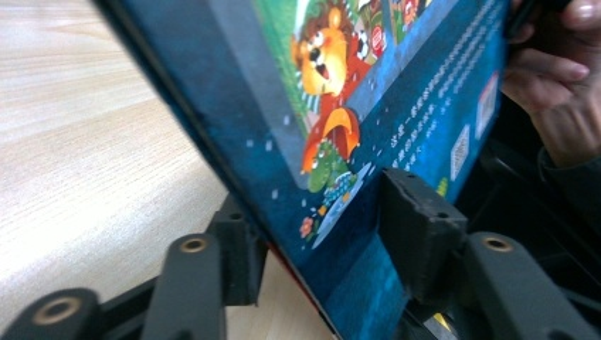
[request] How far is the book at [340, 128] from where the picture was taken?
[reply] 3.7 in
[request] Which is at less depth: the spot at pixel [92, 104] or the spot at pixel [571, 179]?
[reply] The spot at pixel [92, 104]
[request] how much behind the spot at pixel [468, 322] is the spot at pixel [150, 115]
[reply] 4.7 in
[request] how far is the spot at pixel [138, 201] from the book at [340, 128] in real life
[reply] 4.3 in
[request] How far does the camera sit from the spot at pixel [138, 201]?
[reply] 5.9 in
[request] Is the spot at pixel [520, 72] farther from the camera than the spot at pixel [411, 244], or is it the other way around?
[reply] The spot at pixel [520, 72]
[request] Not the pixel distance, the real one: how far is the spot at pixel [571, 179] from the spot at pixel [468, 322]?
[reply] 10.8 in
